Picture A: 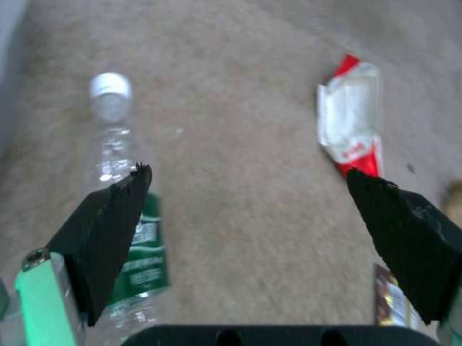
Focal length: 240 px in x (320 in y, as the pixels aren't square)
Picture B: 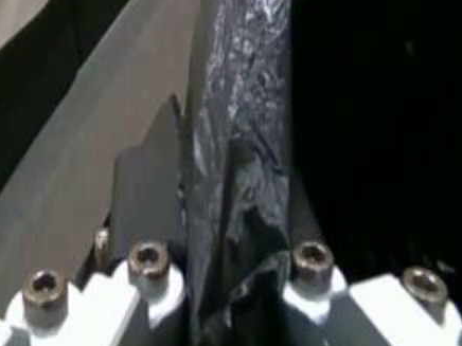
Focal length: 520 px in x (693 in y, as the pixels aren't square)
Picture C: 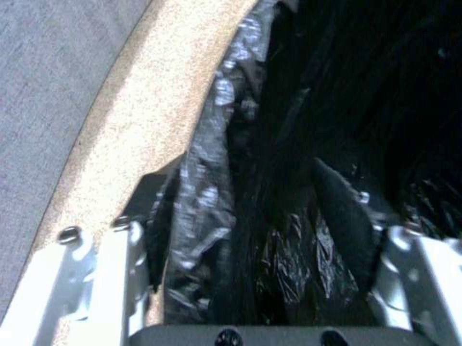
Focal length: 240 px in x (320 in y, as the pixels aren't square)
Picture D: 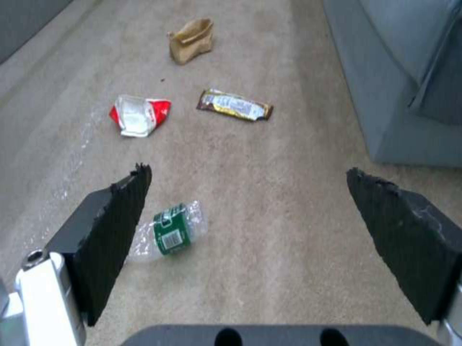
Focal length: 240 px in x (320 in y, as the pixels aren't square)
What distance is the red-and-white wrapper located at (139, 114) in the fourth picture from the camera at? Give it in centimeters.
approximately 61.7 centimetres

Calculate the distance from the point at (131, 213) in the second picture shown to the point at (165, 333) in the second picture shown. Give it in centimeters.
approximately 2.2 centimetres

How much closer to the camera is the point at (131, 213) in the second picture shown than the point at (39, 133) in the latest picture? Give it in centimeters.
55.3 centimetres

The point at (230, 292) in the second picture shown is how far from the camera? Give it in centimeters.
approximately 9.3 centimetres

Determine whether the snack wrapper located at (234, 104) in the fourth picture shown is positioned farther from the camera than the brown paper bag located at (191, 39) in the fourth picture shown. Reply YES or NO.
NO

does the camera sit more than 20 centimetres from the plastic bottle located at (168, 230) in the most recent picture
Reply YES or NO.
YES

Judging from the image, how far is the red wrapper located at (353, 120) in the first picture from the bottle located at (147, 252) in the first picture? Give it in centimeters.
approximately 29.3 centimetres

